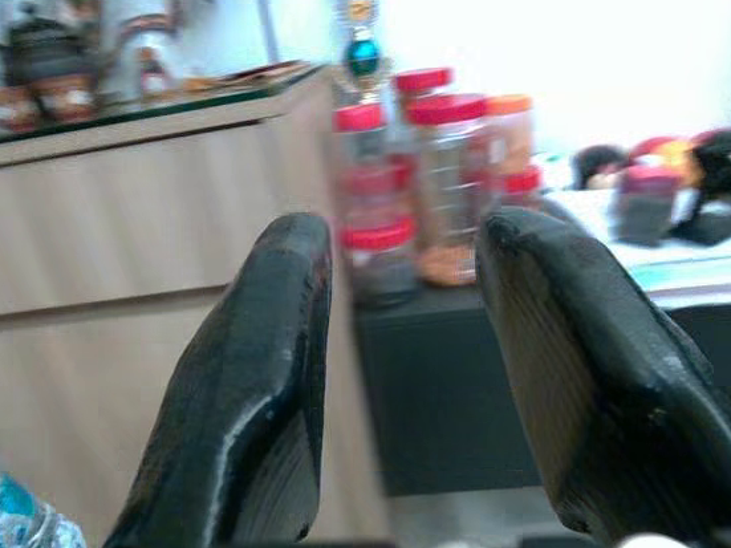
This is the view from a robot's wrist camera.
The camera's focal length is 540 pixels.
What's the distance from my viewpoint to the point at (x=598, y=287)? [millimeters] Roughly is fine. Answer: 65 millimeters.
depth of the point at (x=51, y=212)
[millimeters] Roughly is fine. Answer: 528 millimeters.
Of the point at (x=543, y=312) and the point at (x=414, y=40), which one is farther from the camera? Answer: The point at (x=414, y=40).
Calculate the distance from the point at (x=53, y=316) to the point at (x=598, y=287). [millimeters] Roughly is fine. Answer: 638 millimeters.
So how far is the point at (x=8, y=372) from the point at (x=51, y=212)? [millimeters] Roughly is fine. Answer: 221 millimeters.
Estimate depth: the point at (x=8, y=372). [millimeters] Roughly is fine. Answer: 613 millimeters.
Depth of the point at (x=76, y=323) from the viewer? [millimeters] Roughly is fine. Answer: 582 millimeters.
